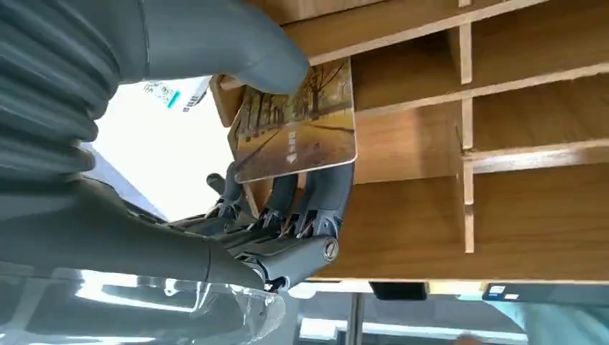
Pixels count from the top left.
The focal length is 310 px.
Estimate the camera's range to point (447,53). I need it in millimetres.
132 millimetres
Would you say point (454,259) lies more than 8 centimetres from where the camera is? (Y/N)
Y
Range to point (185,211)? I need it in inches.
16.4 inches
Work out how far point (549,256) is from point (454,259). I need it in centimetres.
3.8 centimetres
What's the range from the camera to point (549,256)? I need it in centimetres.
13.4 centimetres
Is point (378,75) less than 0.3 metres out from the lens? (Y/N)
Y
